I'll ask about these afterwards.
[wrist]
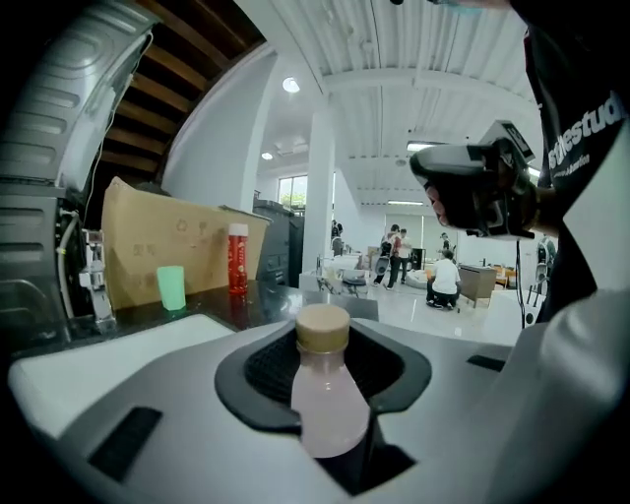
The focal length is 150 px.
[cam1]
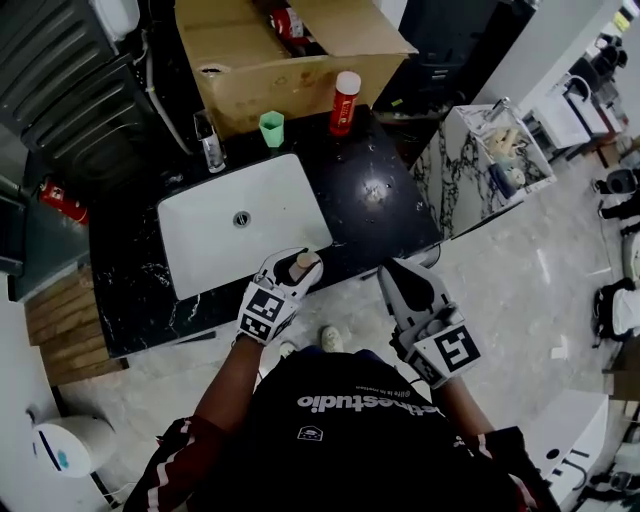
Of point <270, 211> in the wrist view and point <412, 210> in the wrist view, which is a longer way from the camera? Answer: point <412, 210> in the wrist view
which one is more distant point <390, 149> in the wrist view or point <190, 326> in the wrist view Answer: point <390, 149> in the wrist view
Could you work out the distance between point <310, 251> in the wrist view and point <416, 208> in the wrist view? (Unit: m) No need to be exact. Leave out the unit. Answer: 5.1
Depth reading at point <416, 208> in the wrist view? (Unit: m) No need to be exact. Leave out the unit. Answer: 4.7
